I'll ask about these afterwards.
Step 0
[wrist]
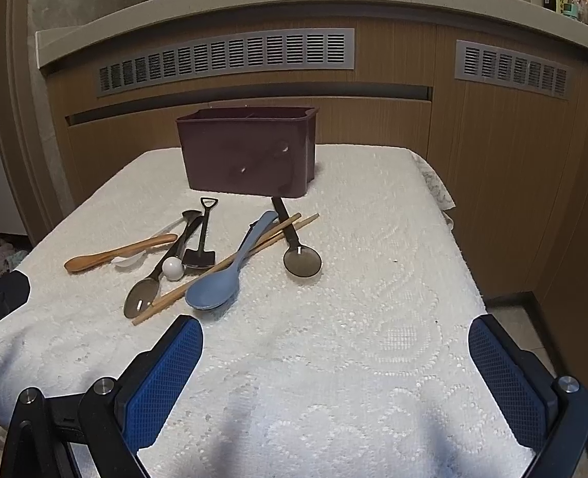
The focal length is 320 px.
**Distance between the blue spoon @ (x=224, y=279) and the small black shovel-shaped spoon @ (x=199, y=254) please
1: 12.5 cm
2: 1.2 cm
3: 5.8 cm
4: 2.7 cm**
3

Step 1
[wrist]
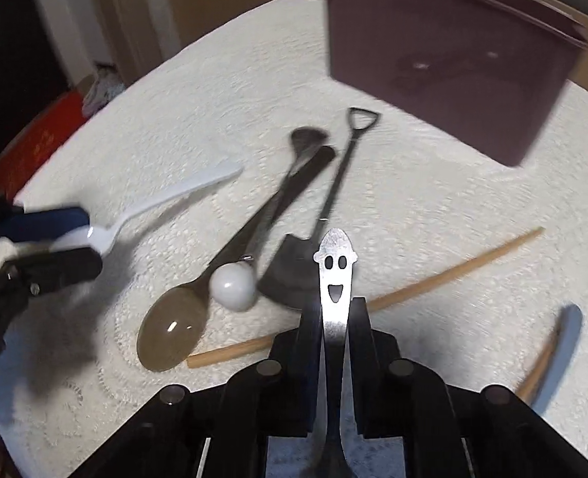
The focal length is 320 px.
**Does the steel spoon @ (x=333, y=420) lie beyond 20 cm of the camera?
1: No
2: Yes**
1

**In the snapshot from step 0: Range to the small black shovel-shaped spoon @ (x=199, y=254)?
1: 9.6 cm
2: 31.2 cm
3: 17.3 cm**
2

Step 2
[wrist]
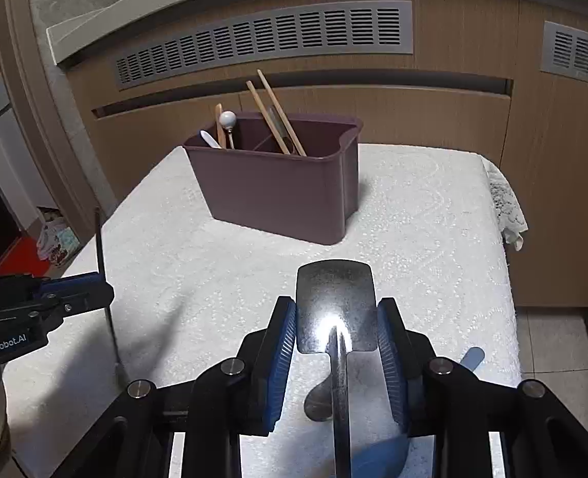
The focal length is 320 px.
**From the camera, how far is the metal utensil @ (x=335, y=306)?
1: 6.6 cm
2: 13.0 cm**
2

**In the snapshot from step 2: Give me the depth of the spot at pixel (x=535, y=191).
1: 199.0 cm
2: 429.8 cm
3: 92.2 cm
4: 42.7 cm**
4

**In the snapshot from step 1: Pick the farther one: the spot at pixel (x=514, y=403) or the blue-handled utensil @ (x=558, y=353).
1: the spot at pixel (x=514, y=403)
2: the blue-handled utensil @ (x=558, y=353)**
2

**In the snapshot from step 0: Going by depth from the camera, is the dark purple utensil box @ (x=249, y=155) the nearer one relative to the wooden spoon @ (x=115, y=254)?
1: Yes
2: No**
2

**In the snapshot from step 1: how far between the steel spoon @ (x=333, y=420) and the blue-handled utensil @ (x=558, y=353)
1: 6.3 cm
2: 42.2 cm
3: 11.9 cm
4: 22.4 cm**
3

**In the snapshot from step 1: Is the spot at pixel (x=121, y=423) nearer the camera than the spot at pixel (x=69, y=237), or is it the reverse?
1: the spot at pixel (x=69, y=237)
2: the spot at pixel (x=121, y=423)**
2

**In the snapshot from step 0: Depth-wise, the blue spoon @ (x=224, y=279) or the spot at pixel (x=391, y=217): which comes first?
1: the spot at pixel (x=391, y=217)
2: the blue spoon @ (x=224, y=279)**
2

